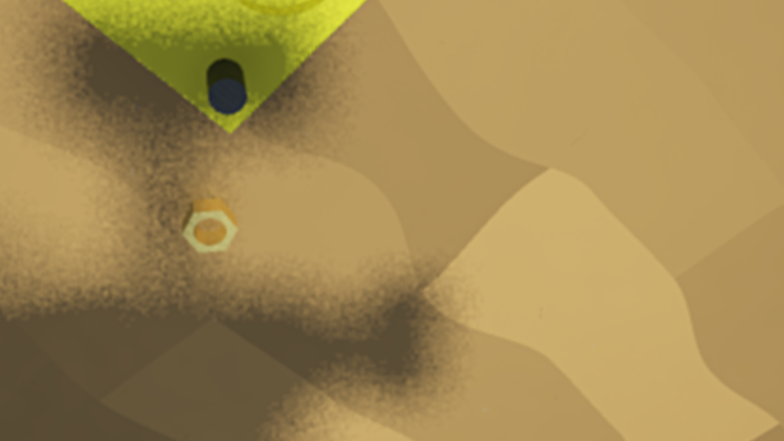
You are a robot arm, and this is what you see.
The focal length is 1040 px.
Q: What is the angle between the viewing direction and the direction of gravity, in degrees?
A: 34 degrees
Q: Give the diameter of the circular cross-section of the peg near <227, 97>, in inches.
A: 0.4 inches
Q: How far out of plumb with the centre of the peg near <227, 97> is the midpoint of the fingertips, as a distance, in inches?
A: 1.0 inches
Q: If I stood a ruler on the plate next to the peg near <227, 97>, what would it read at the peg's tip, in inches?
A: 0.5 inches
